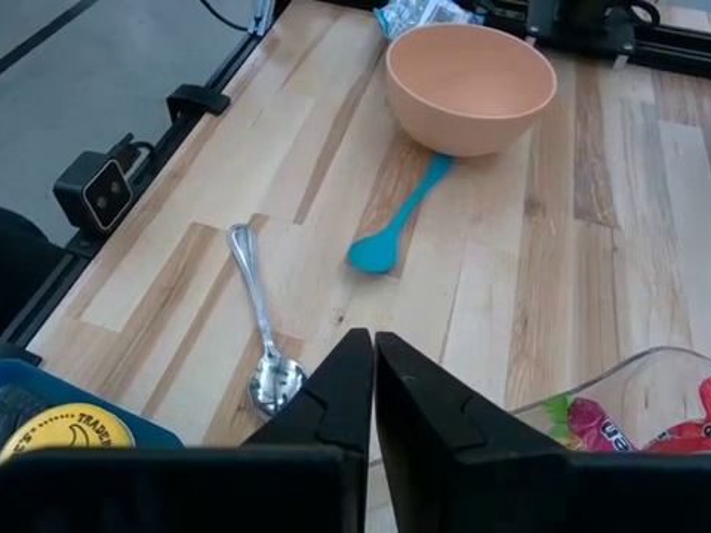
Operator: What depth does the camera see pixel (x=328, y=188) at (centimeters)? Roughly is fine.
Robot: 43
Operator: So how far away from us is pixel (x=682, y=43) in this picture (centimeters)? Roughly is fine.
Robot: 61
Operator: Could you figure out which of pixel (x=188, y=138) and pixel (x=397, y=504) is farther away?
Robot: pixel (x=188, y=138)
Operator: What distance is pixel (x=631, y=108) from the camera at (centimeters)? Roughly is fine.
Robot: 54
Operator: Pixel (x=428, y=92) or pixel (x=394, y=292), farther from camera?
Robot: pixel (x=428, y=92)
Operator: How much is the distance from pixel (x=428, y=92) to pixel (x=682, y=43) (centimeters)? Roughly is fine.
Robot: 36
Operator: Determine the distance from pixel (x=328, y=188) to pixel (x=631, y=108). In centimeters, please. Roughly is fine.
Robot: 36
